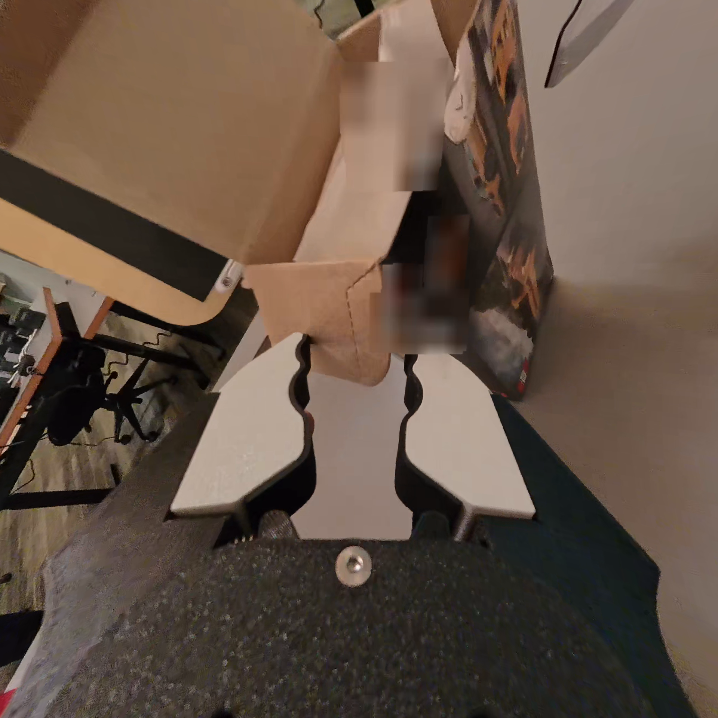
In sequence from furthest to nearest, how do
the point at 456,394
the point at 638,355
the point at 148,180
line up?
the point at 638,355 > the point at 148,180 > the point at 456,394

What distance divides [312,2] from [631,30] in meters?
3.83

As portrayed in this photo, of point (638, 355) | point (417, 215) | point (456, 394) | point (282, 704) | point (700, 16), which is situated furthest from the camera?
point (700, 16)

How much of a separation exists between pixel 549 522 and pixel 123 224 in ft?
1.31

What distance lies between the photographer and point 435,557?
0.165ft

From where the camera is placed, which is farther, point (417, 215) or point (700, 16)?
point (700, 16)

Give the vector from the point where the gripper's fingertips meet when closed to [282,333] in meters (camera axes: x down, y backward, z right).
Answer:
(-0.003, -0.003, -0.036)

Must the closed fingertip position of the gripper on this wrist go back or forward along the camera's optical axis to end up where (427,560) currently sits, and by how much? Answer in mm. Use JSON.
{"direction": "back", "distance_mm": 94}

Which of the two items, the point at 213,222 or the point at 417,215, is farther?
the point at 213,222

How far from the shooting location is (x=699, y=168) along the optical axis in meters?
0.28

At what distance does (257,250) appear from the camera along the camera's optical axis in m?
0.16

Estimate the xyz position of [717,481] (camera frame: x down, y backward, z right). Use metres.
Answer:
(0.089, -0.218, 0.259)

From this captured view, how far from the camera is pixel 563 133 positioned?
14.14 inches

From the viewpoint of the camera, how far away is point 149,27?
0.420ft

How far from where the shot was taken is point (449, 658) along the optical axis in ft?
0.13

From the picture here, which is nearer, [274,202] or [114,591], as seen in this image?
[114,591]

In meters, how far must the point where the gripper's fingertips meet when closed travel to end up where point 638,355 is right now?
0.27

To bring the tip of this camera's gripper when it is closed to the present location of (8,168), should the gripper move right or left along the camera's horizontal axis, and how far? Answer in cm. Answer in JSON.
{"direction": "left", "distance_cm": 29.8}

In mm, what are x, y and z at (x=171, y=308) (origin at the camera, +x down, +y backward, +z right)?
(-58, -347, -216)

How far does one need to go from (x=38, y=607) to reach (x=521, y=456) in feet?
12.24

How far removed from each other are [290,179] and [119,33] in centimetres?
8.1

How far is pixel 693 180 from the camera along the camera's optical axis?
0.912 ft

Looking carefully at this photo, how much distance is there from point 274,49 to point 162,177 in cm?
8.9

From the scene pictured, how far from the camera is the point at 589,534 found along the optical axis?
0.06 metres

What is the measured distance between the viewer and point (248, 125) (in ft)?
0.49

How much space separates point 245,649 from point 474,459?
55 mm

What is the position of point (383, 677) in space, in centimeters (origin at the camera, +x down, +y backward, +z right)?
(4.1, -3.8, 0.3)
